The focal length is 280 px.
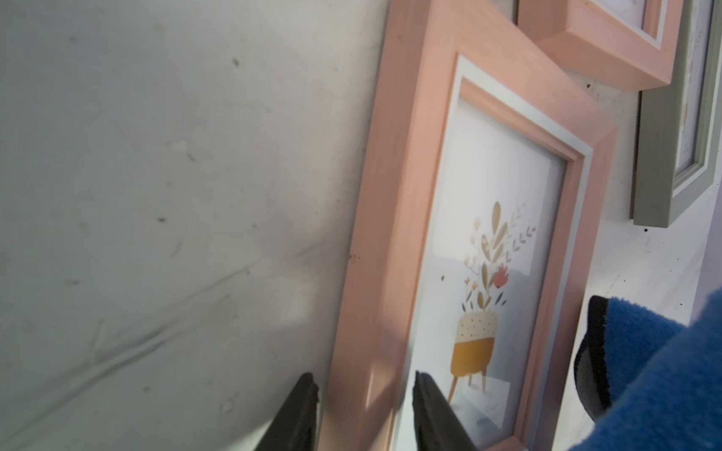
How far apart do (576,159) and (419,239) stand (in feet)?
0.375

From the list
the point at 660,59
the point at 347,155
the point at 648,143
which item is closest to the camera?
the point at 347,155

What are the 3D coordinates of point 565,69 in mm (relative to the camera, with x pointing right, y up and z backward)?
(107, 76, -145)

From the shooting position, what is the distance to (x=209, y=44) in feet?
0.235

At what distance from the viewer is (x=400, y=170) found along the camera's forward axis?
0.082m

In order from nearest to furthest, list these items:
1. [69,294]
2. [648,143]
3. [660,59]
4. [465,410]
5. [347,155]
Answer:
1. [69,294]
2. [347,155]
3. [465,410]
4. [660,59]
5. [648,143]

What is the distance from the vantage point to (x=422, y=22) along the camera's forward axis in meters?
0.080

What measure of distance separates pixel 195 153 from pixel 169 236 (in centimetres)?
2.1

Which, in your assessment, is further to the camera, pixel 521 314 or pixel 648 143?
pixel 648 143

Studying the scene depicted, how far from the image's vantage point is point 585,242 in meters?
0.155

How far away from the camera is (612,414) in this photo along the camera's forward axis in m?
0.085

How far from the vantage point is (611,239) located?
20.7 centimetres

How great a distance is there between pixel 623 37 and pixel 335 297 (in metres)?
0.182

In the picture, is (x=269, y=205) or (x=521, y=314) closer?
(x=269, y=205)

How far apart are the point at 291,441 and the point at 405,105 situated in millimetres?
86

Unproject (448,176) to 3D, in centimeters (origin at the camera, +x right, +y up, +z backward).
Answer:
(3.3, 1.7, -10.5)

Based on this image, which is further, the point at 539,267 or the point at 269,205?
the point at 539,267

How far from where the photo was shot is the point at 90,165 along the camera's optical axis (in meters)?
0.064

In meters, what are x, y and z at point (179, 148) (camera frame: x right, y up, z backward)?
(-0.044, 0.018, -0.071)

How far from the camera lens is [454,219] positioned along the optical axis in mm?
110

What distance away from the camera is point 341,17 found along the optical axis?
3.34 inches

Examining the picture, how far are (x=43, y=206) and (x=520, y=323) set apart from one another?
182mm
